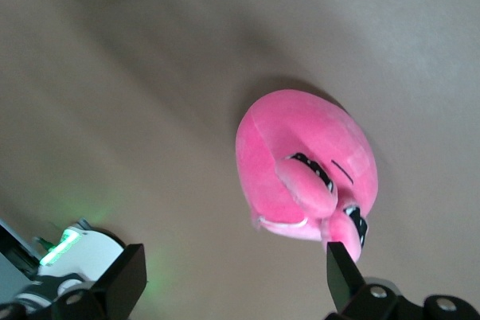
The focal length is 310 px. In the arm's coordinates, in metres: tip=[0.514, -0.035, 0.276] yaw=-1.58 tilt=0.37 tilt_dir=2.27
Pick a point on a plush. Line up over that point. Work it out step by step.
Plush: pixel (306, 166)
Where the gripper would land: (278, 163)
Gap right in the picture ≈ 0.024 m
Gap up in the picture ≈ -0.001 m
Picture right, in the arm's axes = (cos(yaw), sin(yaw)) = (cos(-1.58), sin(-1.58)) = (-0.009, -1.000)
Picture up, in the arm's axes = (-sin(yaw), cos(yaw)) = (1.000, -0.009)
Move = gap right * picture right + gap up * picture up = 0.024 * (-0.009, -1.000) + (-0.001) * (1.000, -0.009) = (-0.001, -0.024) m
New position = tip + move = (0.514, -0.035) + (-0.001, -0.024) = (0.513, -0.059) m
Distance to move = sqrt((-0.001)^2 + (-0.024)^2) = 0.024 m
Lined up to begin with (within 0.02 m)? 0.024 >= 0.02, so no
